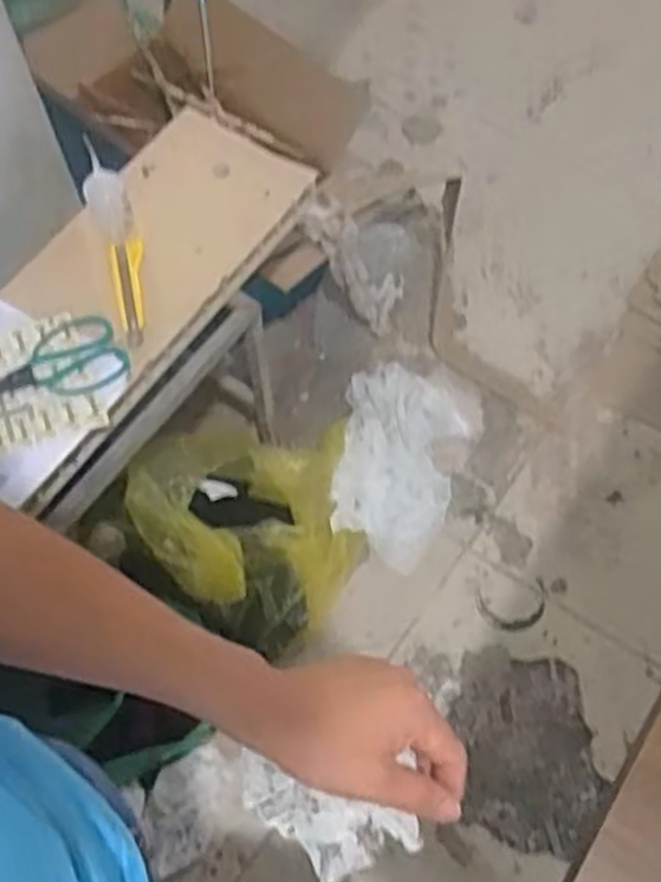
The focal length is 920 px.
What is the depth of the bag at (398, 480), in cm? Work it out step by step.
Opposite edges: (444, 374), (370, 552)
Physical size ≈ 32.7 cm
Size in the image = √((444 - 370)² + (552 - 374)²) = 193 px
Distance from the camera = focal length × physical size / size in the image = 920 × 32.7 / 193 = 155.9 cm
